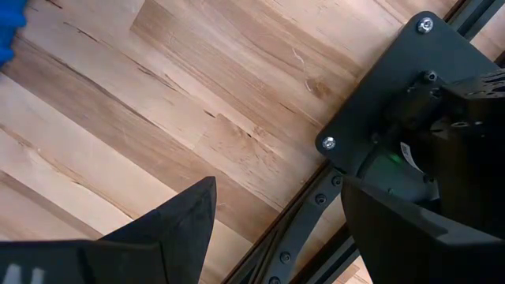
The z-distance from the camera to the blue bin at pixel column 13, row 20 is 20.5 cm.
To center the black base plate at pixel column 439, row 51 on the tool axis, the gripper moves 11.9 cm to the right and 5.3 cm up.
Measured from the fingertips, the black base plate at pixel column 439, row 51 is 16.2 cm away.
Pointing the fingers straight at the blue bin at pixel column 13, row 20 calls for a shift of 20.8 cm to the left and 7.6 cm up.
